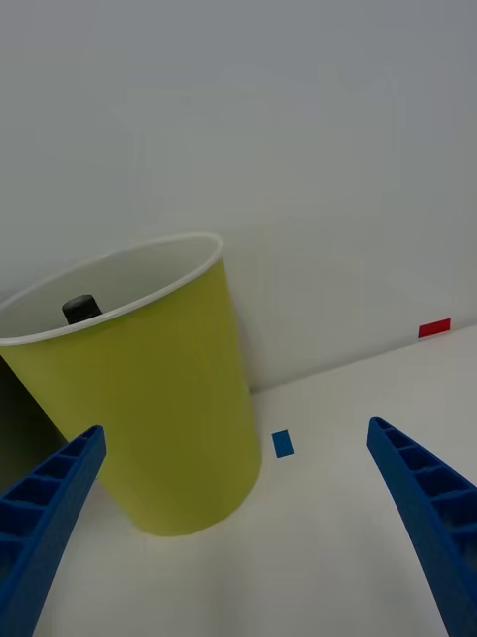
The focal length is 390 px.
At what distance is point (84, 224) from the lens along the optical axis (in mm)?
394

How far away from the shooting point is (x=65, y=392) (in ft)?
0.88

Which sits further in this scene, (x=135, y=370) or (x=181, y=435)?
(x=181, y=435)

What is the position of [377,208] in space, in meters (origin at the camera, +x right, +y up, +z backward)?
(0.157, 0.124, -0.436)

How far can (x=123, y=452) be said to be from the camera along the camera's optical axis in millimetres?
299

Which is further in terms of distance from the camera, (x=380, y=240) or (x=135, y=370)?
(x=380, y=240)

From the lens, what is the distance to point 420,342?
1.684ft

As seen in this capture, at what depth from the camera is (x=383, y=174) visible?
0.42 meters

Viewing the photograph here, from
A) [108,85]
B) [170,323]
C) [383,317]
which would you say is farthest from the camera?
[383,317]

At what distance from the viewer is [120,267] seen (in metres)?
0.39

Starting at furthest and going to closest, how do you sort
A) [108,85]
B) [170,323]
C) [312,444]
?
[312,444] > [108,85] > [170,323]

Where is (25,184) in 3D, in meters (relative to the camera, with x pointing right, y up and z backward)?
(-0.202, 0.129, -0.369)

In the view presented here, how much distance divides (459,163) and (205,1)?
0.31 metres

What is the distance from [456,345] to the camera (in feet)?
1.60

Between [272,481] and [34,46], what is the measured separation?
0.44m

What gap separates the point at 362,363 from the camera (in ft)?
1.66

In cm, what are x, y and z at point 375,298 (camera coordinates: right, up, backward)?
(17.2, 2.7, -48.5)

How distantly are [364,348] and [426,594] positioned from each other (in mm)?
296

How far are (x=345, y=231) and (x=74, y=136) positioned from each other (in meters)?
0.29

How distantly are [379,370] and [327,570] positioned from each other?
0.838 feet

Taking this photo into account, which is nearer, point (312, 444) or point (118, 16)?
point (118, 16)

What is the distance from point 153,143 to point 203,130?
49mm

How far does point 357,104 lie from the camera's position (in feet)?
1.27
